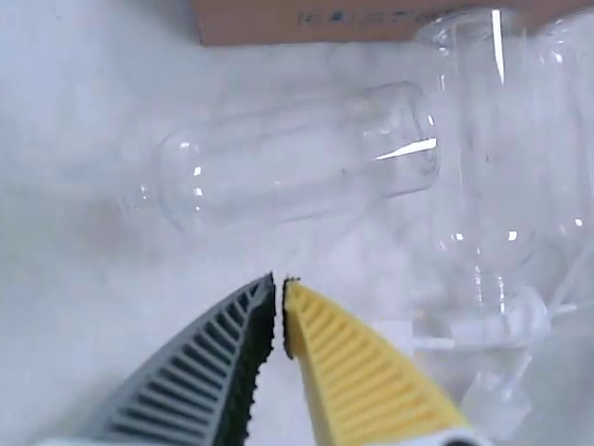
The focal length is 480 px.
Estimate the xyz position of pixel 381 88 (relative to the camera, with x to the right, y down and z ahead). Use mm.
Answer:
(37, -59, 208)

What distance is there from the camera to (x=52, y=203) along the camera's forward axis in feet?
0.627

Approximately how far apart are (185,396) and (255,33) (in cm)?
14.8

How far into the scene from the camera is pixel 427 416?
87 mm

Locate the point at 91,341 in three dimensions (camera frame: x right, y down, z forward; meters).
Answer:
(-0.079, 0.046, 0.190)

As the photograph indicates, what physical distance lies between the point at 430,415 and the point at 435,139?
0.480 feet

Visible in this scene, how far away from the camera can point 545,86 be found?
0.708 ft

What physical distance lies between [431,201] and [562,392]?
0.104 m

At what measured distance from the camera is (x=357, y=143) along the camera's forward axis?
205 mm

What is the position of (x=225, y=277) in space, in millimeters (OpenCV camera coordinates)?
(-29, 22, 196)

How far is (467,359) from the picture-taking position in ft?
0.676

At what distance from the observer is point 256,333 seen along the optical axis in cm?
11.3

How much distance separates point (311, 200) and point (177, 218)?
2.17 inches

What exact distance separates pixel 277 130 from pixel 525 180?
0.113 m

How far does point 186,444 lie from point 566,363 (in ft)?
0.637

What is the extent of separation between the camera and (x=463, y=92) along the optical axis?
0.211 metres

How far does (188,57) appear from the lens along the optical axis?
20.0 cm

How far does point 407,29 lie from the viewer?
0.649 feet
